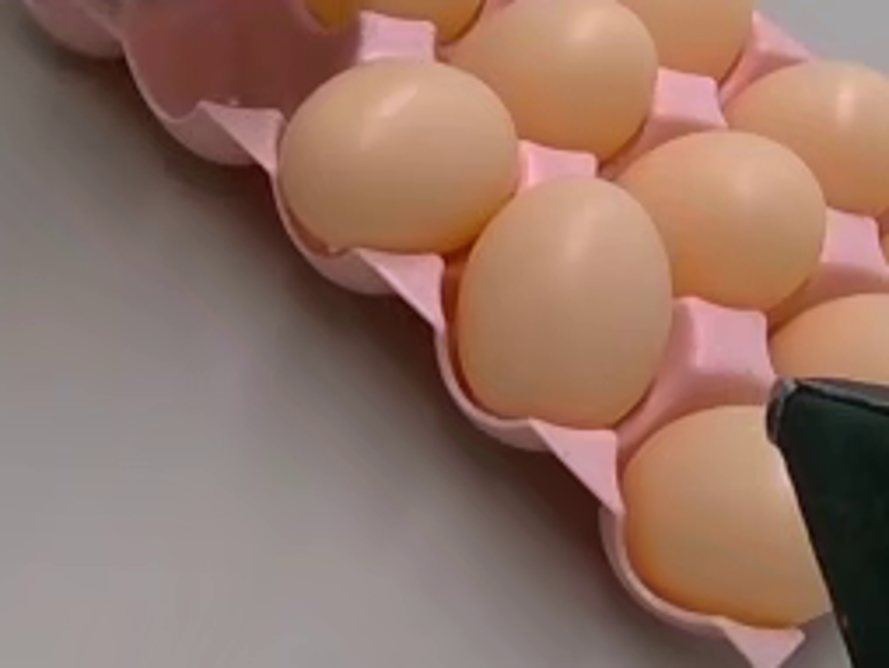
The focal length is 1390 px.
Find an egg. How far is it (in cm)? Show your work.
Location: (568, 285)
Edge pixels: (563, 180), (563, 424)
Span in the image = 424 - 180 = 244 px
Actual span ≈ 4.6 cm
Distance = focal length · actual span / span in the image = 1390 · 4.6 / 244 = 26.2 cm
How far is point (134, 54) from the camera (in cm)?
28.2
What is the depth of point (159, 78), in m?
0.286
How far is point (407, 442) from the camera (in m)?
0.272
